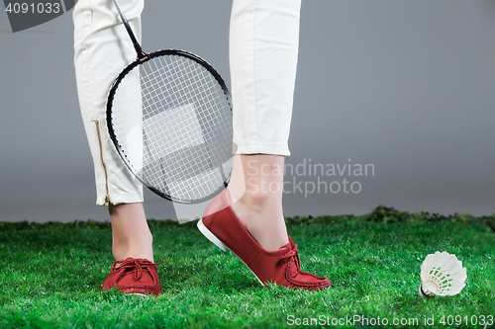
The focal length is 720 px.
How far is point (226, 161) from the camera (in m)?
1.223
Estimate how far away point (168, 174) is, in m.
1.204
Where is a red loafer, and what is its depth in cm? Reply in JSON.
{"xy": [254, 252], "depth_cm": 117.4}
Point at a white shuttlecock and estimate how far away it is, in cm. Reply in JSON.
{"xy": [442, 275], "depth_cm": 107.6}
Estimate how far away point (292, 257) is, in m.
1.186
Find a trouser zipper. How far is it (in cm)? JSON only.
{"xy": [103, 164], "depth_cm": 119.7}
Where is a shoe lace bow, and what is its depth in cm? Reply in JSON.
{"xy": [292, 257], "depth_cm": 118.6}
